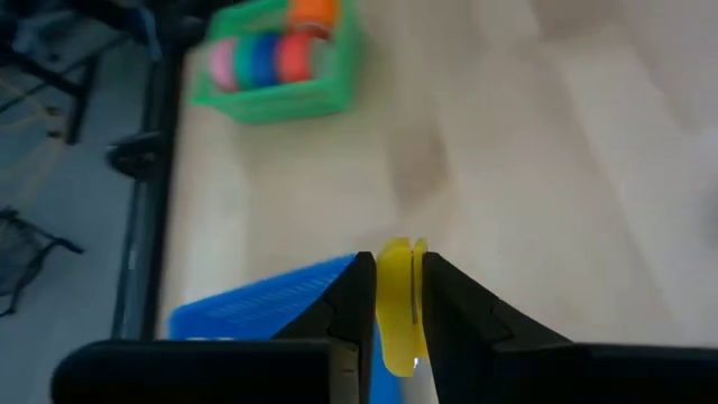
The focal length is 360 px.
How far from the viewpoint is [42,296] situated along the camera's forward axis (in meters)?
1.80

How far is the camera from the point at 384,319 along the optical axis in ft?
0.35

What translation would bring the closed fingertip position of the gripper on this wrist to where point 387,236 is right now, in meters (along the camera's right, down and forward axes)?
(0.009, 0.003, 0.161)

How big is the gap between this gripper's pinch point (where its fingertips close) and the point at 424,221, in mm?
158

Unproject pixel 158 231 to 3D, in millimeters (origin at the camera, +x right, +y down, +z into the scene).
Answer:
(-203, 26, 360)

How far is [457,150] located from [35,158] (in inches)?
118.61

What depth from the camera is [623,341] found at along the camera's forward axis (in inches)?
7.67

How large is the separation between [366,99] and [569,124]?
0.534ft

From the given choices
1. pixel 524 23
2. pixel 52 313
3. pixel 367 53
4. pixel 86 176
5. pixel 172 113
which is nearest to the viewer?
pixel 524 23

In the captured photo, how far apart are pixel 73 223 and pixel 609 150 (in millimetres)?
2392

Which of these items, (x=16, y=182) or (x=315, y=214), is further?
(x=16, y=182)

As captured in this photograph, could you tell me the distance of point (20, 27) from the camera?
107.05 inches

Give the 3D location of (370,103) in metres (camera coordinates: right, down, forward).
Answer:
(0.007, -0.090, 0.320)

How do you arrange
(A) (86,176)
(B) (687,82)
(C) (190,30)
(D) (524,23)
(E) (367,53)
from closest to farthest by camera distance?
1. (B) (687,82)
2. (D) (524,23)
3. (E) (367,53)
4. (C) (190,30)
5. (A) (86,176)

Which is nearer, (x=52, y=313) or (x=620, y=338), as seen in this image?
(x=620, y=338)

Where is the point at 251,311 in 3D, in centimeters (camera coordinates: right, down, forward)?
(-8.0, 7.7, 26.3)

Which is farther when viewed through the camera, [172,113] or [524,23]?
[172,113]

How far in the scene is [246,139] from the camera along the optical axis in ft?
1.21

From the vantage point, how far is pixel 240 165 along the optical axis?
0.36 meters

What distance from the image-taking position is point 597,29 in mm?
260

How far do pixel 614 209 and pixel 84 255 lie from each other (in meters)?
2.20

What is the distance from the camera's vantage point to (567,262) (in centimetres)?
21.8

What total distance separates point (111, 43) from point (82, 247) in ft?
5.03

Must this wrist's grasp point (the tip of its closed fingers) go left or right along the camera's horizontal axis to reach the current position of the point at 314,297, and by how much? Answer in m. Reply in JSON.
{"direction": "left", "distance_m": 0.043}

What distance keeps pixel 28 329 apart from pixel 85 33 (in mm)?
2188

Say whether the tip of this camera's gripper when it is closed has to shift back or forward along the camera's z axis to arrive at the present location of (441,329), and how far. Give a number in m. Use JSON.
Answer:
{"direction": "back", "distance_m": 0.029}

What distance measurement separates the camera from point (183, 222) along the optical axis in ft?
1.19
